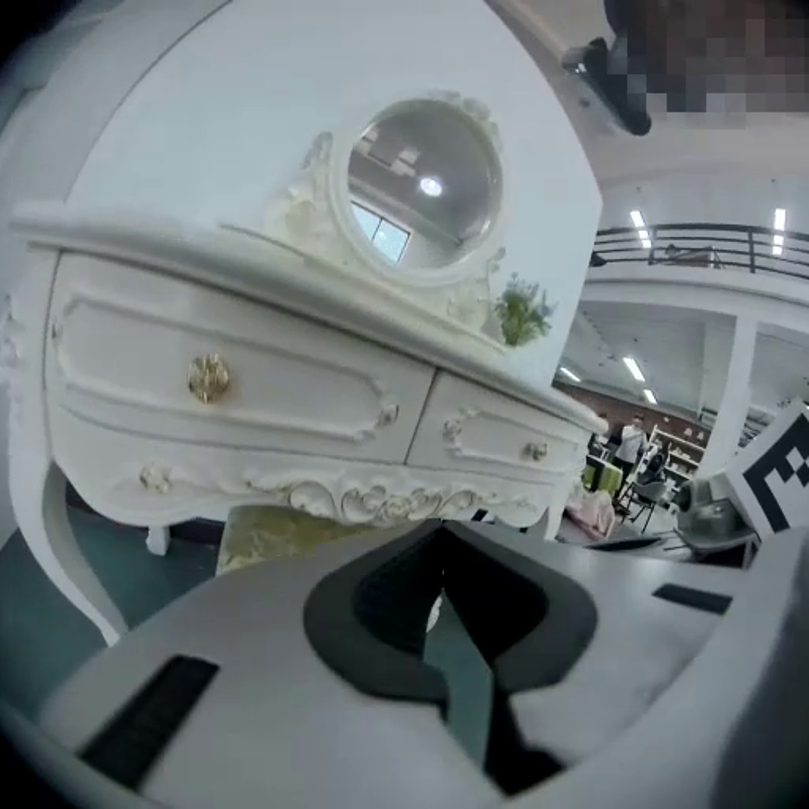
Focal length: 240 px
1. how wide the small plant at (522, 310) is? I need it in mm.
159 millimetres
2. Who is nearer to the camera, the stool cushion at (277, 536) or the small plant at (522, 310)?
the stool cushion
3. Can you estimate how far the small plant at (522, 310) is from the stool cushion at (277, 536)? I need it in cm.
78.6 centimetres
